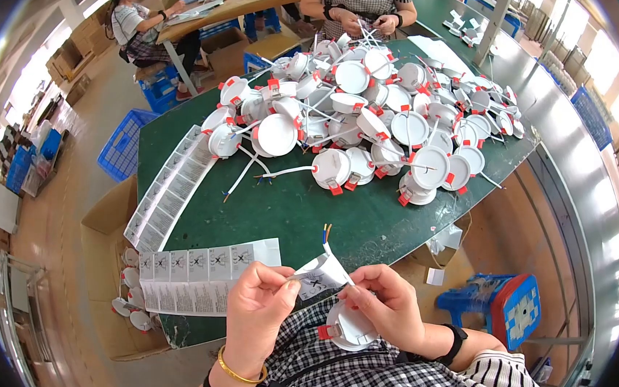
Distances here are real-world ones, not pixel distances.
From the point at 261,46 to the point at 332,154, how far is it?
1199mm

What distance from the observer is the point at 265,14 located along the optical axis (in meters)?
1.85

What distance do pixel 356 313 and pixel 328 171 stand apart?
0.739ft

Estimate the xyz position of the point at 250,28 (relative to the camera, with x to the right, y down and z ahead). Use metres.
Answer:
(-0.614, -1.723, 1.814)

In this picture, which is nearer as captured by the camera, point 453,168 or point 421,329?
point 421,329

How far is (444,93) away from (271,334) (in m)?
0.62

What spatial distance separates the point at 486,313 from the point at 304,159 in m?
0.91

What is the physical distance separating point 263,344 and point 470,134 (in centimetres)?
54.8

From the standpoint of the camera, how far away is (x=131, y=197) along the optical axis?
53.7 centimetres

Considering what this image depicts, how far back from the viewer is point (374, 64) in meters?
0.41

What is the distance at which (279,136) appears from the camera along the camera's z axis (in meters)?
0.38

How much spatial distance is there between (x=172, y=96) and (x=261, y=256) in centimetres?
162.2

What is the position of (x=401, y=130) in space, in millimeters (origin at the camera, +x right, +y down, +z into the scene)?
(172, -117, 382)

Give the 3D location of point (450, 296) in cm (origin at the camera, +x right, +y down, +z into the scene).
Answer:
(68.4, 49.8, 84.5)

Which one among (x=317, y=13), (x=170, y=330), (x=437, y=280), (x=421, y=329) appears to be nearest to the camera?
(x=421, y=329)

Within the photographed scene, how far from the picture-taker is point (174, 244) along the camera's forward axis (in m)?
0.36

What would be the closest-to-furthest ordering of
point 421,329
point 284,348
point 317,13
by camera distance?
point 421,329
point 284,348
point 317,13

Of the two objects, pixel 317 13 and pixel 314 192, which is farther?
pixel 317 13

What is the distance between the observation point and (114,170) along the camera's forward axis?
3.676 ft

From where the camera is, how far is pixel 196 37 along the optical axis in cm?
121.5

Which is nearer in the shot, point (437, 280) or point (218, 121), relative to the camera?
point (218, 121)

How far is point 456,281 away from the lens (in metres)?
0.98

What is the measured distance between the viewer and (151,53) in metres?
1.04
